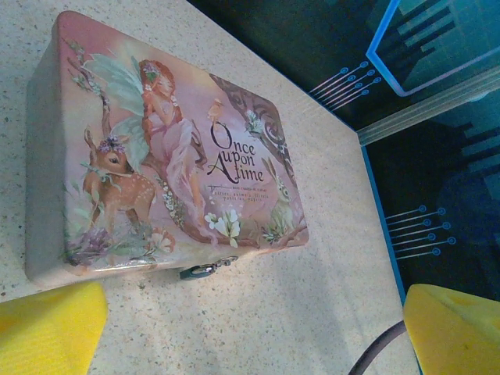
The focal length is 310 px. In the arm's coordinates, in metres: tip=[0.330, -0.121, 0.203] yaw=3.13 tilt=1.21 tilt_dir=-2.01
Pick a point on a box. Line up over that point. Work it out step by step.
Box: at (158, 166)
Spot straight below the gripper: (46, 335)
Error right in the picture ≈ 0.013 m
Error up in the picture ≈ 0.106 m
Picture right, in the arm's axes = (cos(yaw), sin(yaw)) = (cos(3.13), sin(3.13)) = (-1.000, 0.012)
Picture up, in the arm's axes = (-sin(yaw), cos(yaw)) = (-0.012, -1.000)
Move = error right * picture right + error up * picture up = 0.013 * (-1.000, 0.012) + 0.106 * (-0.012, -1.000) = (-0.014, -0.106) m
Goal = tip + move = (0.330, -0.121) + (-0.014, -0.106) = (0.316, -0.227) m
Length of the move = sqrt((-0.014)^2 + (-0.106)^2) = 0.107 m
Lined up before moving (within 0.02 m)? 0.107 >= 0.02, so no
